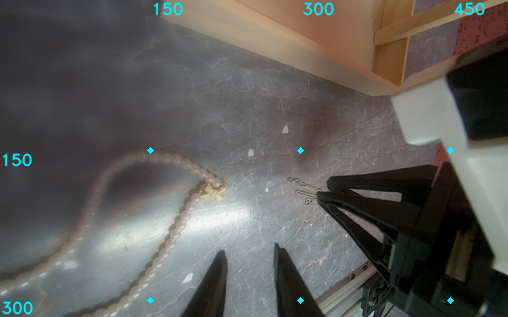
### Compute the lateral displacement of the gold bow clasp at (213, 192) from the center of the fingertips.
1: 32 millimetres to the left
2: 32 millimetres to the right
1

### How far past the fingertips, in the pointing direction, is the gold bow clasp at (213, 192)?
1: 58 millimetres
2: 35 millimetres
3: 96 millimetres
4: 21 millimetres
1

